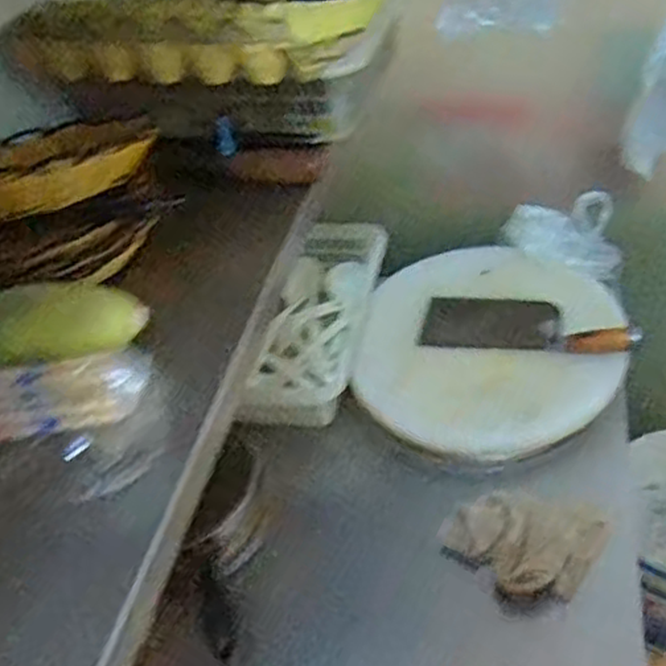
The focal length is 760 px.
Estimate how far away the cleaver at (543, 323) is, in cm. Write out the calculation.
Edge pixels: (421, 322), (639, 332)
Real size ~ 29.6 cm
Size in pixels = sqrt((639 - 421)**2 + (332 - 322)**2) = 218 px
Distance = focal length * real size / size in pixels = 760 * 29.6 / 218 = 103.2 cm
